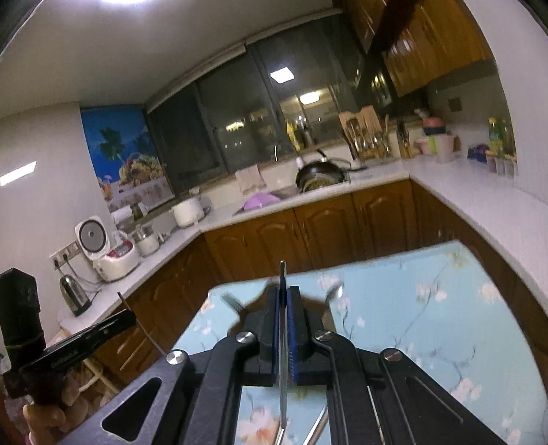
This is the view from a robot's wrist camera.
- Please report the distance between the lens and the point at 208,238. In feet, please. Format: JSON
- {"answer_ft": 5.2}
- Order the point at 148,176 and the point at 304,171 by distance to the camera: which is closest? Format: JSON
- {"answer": "point at 304,171"}
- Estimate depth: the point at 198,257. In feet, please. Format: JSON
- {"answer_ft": 4.9}
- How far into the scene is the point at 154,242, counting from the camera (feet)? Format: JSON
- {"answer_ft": 4.7}
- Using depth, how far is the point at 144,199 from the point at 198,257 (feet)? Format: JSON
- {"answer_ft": 3.1}
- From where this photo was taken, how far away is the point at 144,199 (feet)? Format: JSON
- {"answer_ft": 6.3}
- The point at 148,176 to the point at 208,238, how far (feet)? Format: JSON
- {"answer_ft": 3.6}
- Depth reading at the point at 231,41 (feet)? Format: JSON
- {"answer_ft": 5.0}
